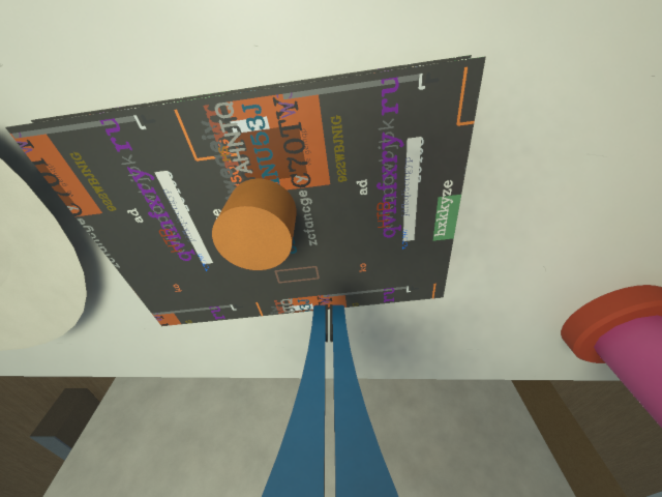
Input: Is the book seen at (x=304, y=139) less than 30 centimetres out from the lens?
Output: yes
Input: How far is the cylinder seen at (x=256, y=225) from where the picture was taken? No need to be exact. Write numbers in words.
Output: thirteen centimetres
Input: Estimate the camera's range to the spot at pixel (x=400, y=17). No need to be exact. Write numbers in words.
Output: twelve centimetres
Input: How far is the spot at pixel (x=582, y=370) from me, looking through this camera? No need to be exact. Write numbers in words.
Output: thirty-two centimetres
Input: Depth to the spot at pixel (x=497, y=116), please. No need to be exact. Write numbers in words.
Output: fifteen centimetres
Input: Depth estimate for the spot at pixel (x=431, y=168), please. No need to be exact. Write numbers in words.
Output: fifteen centimetres
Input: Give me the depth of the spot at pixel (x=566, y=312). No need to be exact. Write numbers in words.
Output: twenty-five centimetres
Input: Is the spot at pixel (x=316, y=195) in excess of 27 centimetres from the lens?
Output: no
